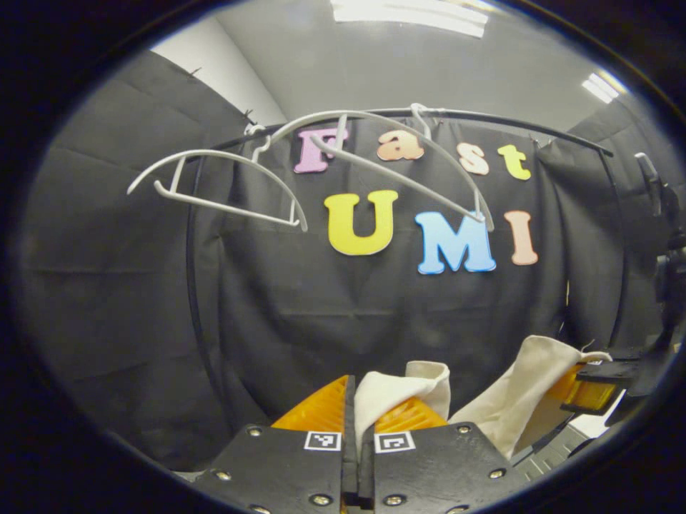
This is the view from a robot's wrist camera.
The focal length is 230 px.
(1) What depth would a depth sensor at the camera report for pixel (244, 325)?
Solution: ~897 mm
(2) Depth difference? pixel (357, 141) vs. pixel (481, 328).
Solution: ~332 mm
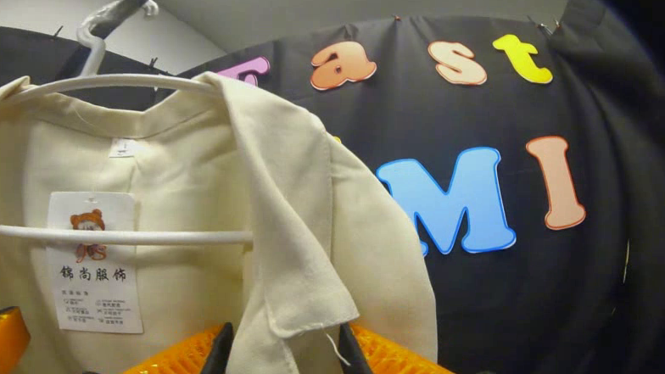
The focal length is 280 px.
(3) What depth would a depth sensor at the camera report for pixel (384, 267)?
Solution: ~127 mm
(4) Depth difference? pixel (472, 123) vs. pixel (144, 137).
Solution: ~552 mm
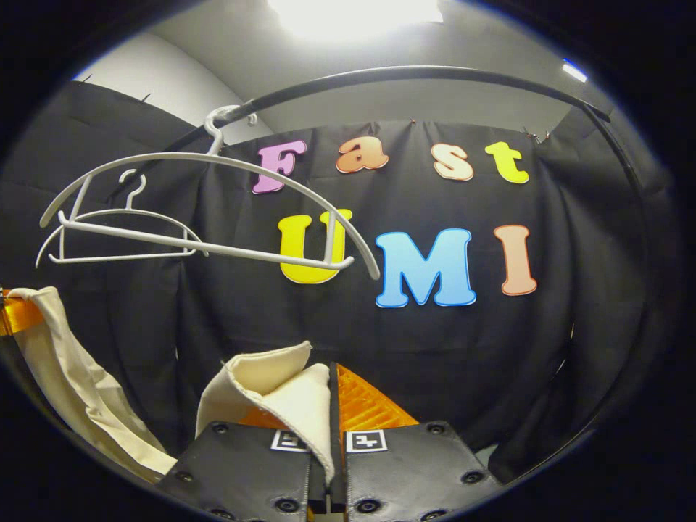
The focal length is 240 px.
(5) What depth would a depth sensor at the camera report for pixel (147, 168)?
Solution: ~250 mm
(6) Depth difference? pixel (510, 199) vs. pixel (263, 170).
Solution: ~537 mm
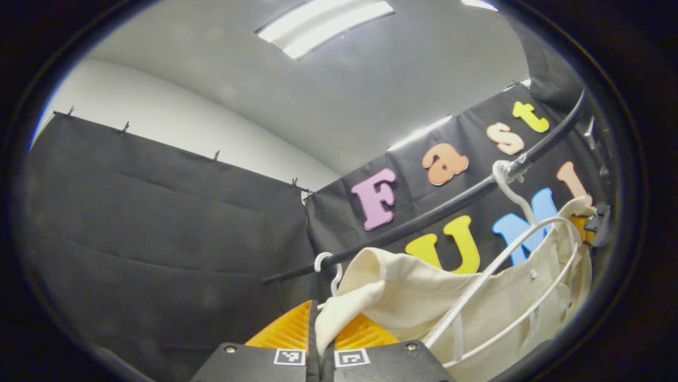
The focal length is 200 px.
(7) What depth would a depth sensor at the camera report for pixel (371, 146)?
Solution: ~2663 mm
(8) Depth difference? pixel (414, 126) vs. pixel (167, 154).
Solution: ~1703 mm
